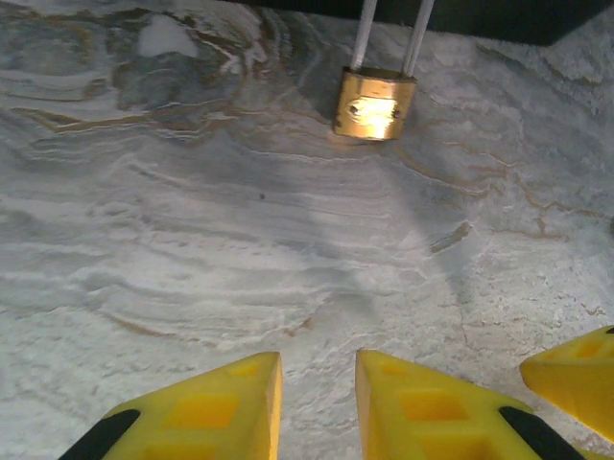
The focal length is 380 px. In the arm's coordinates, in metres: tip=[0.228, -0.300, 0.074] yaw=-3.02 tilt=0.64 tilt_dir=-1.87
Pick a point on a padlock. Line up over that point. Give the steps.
Padlock: at (376, 96)
Where the gripper would land: (274, 337)
Offset right in the picture ≈ 0.035 m
Offset up in the picture ≈ 0.093 m
Picture right, in the arm's axes = (cos(yaw), sin(yaw)) = (cos(-3.02), sin(-3.02)) = (-0.993, -0.121)
Picture up, in the arm's axes = (-sin(yaw), cos(yaw)) = (0.121, -0.993)
Move = offset right * picture right + offset up * picture up = 0.035 * (-0.993, -0.121) + 0.093 * (0.121, -0.993) = (-0.024, -0.097) m
New position = tip + move = (0.228, -0.300) + (-0.024, -0.097) = (0.204, -0.397) m
Length of the move = sqrt((-0.024)^2 + (-0.097)^2) = 0.100 m
Already lined up (within 0.02 m)? 0.100 >= 0.02, so no
